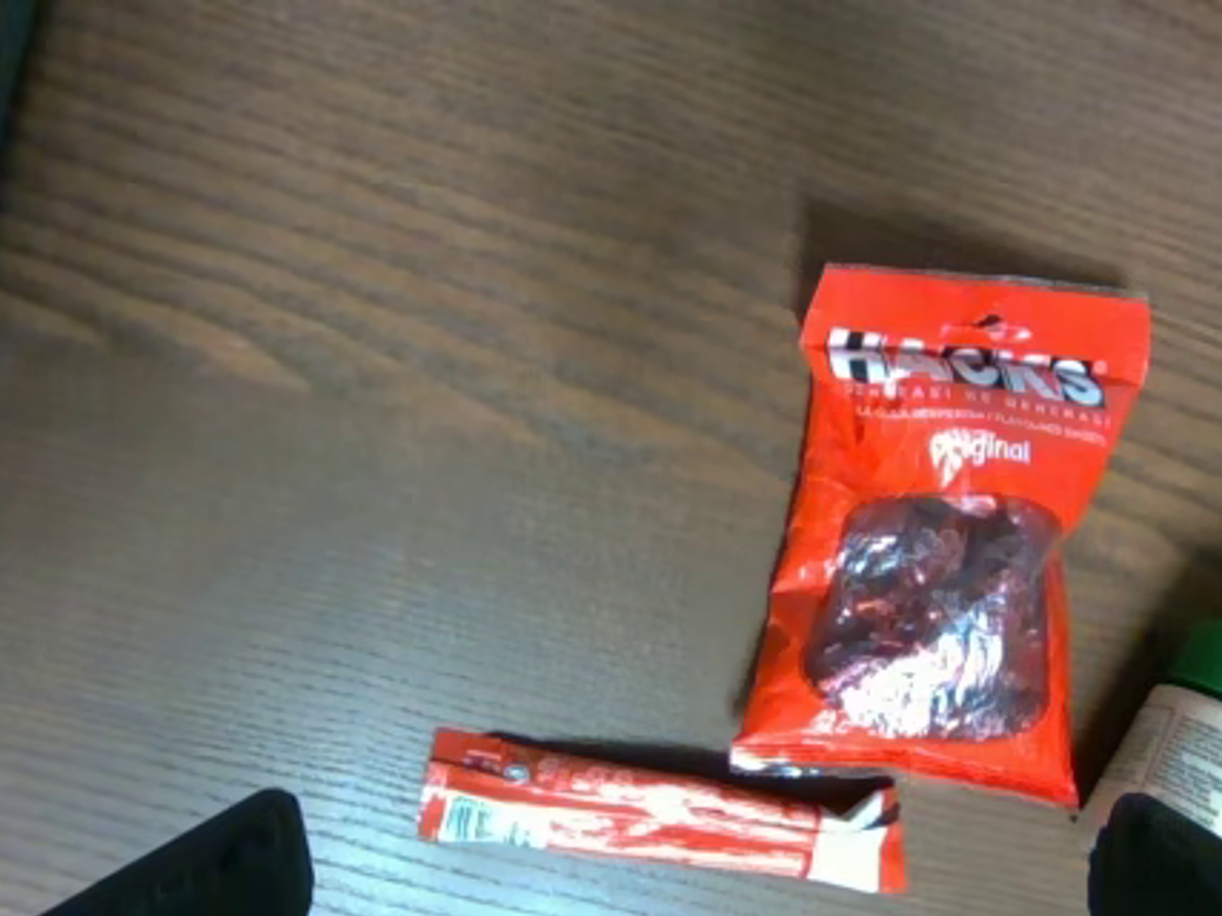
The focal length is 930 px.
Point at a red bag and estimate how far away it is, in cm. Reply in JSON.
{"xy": [977, 370], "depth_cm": 27.8}
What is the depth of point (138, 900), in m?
0.072
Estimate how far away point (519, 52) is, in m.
0.288
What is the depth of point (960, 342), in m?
0.278
